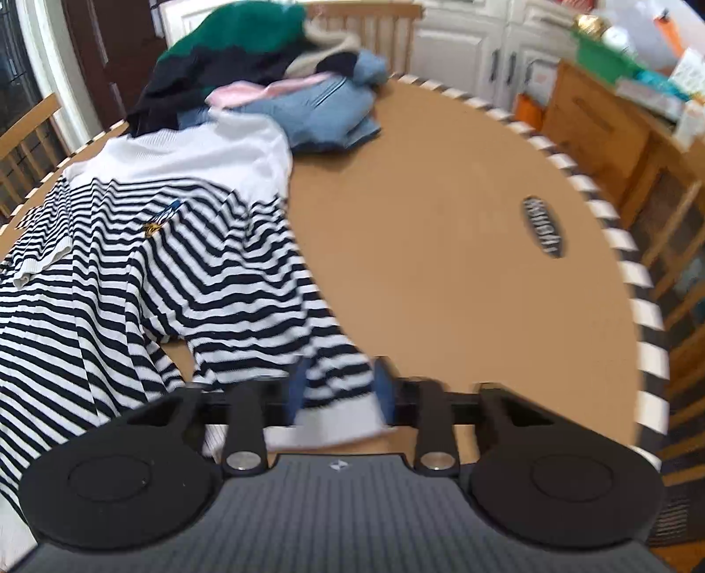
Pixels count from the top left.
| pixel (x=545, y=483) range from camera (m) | 0.043 |
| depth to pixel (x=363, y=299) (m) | 0.233 |
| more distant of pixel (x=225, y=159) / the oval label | pixel (x=225, y=159) |
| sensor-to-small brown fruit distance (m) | small brown fruit not visible |
